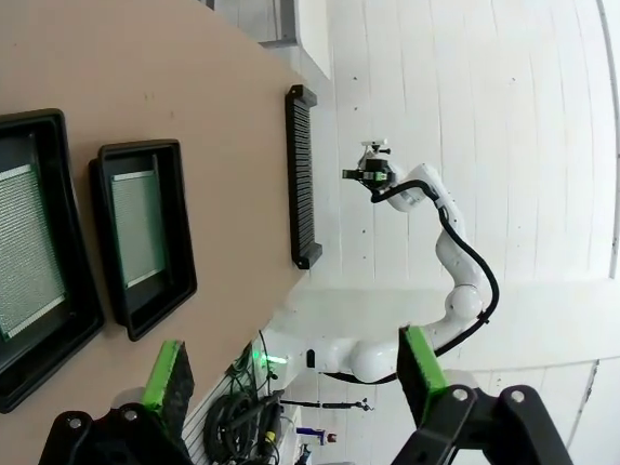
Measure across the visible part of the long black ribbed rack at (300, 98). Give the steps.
Actual span ~ 47.4 cm
Edge pixels: (300, 85), (306, 268)
Span in the image = sqrt((306 - 300)**2 + (268 - 85)**2) = 183 px
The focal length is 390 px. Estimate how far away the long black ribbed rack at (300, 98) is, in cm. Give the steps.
Distance = focal length * actual span / span in the image = 390 * 47.4 / 183 = 101.0 cm
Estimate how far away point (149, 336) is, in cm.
41.8
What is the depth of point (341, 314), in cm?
221.8
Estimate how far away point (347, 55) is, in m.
2.133
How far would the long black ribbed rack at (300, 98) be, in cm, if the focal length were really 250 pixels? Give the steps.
Distance = focal length * actual span / span in the image = 250 * 47.4 / 183 = 64.8 cm
